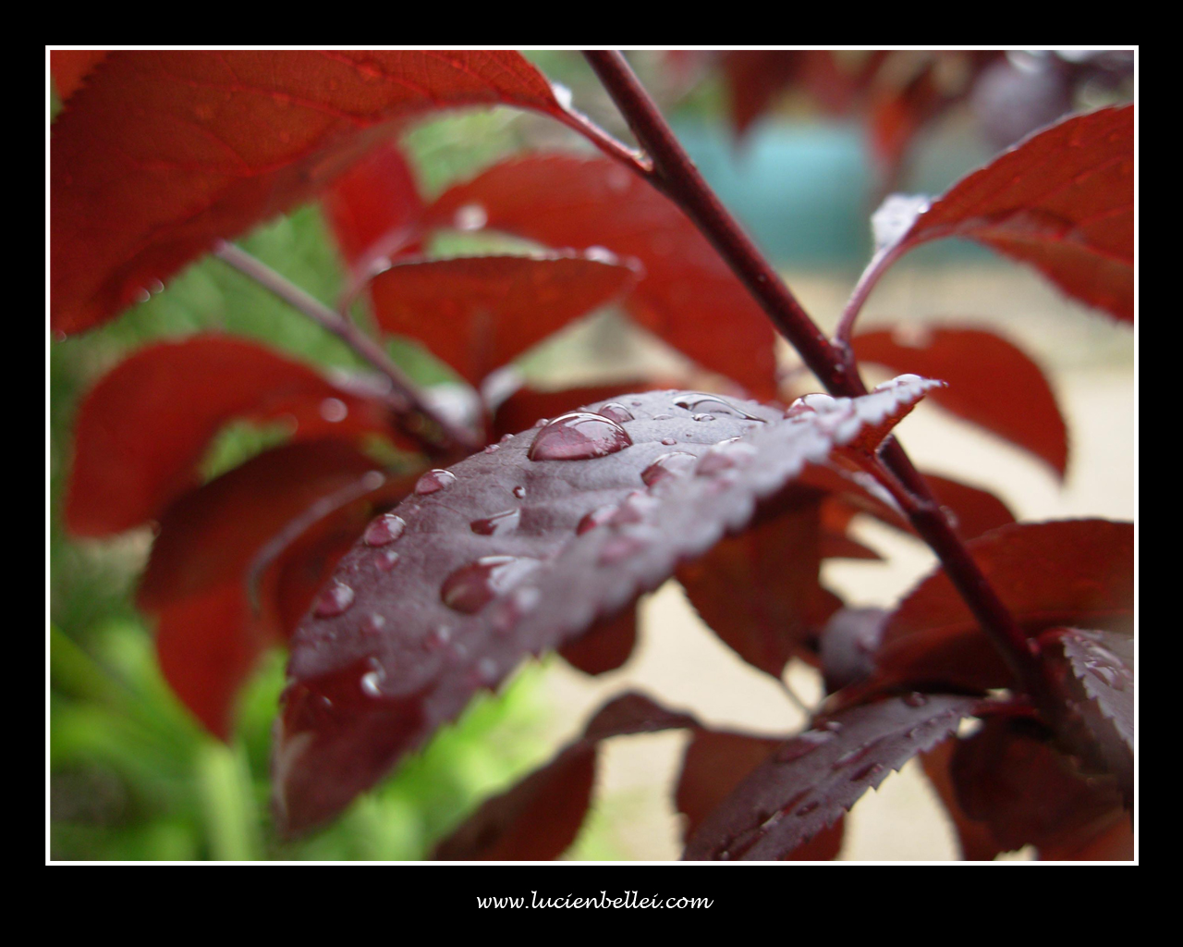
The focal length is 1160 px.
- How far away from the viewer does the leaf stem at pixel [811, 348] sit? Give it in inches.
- 3.6 in
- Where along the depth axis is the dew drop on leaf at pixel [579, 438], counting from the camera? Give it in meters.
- 0.074 m
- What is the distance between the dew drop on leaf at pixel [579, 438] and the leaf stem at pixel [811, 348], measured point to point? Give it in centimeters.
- 2.6 cm
